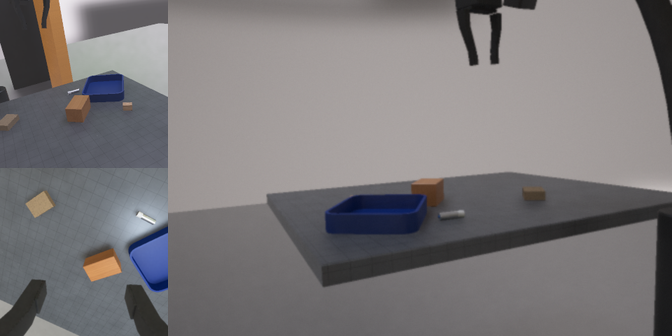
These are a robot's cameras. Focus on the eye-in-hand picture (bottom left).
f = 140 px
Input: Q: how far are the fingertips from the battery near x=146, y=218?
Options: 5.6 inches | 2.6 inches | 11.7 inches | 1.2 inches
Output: 11.7 inches
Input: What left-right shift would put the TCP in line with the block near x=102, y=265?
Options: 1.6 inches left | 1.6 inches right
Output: 1.6 inches right
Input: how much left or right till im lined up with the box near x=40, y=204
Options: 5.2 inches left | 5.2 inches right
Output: 5.2 inches left
